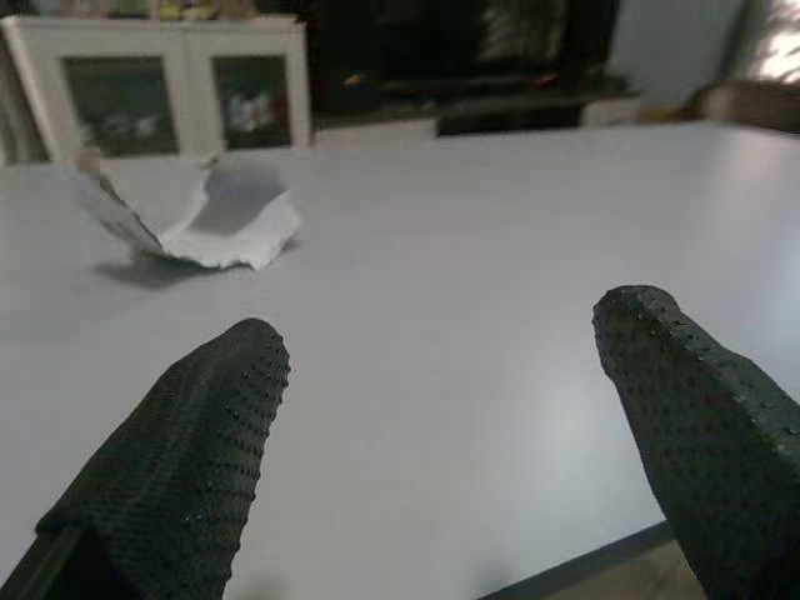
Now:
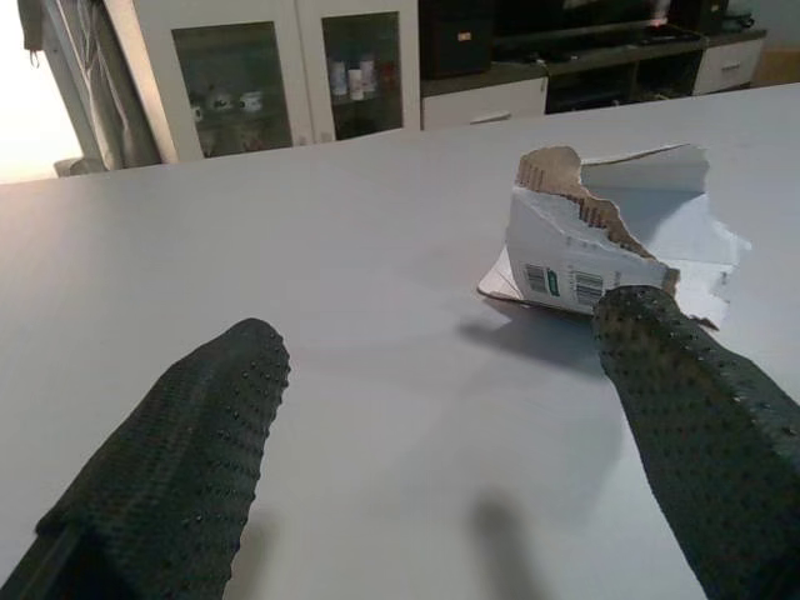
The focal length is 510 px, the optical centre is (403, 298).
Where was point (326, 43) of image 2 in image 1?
[218, 78]
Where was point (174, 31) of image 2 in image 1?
[63, 59]
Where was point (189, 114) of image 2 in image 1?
[78, 132]
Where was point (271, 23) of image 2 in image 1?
[159, 58]
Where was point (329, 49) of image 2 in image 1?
[221, 84]
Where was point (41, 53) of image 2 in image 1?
out of view
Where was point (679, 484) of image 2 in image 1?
on the gripper
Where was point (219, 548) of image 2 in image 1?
on the gripper
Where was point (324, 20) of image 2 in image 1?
[213, 59]
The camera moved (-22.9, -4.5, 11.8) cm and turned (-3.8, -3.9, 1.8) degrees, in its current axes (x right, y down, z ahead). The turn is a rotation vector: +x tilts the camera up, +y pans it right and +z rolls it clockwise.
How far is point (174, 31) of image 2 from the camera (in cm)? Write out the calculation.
In image 1: (63, 59)
Lens distortion: small
Without the rotation = (63, 59) rotated by (3.8, 3.9, -1.8) degrees = (93, 38)
Parallax in x = 93 − 174 = -81 px
Pixels from centre = 93 − 403 = -310 px
Depth = (focal length × move right − pixels from centre × move ahead) ÷ parallax = (510 × (-22.9) − (-310) × 11.8) ÷ (-81) = (-11679 − (-3658)) ÷ (-81) = -8021 ÷ (-81) = 99.0 cm
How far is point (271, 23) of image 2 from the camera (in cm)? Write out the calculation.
In image 1: (159, 58)
Lens distortion: small
Without the rotation = (159, 58) rotated by (3.8, 3.9, -1.8) degrees = (185, 31)
Parallax in x = 185 − 271 = -86 px
Pixels from centre = 185 − 403 = -218 px
Depth = (focal length × move right − pixels from centre × move ahead) ÷ parallax = (510 × (-22.9) − (-218) × 11.8) ÷ (-86) = (-11679 − (-2572.4)) ÷ (-86) = -9106.6 ÷ (-86) = 105.9 cm
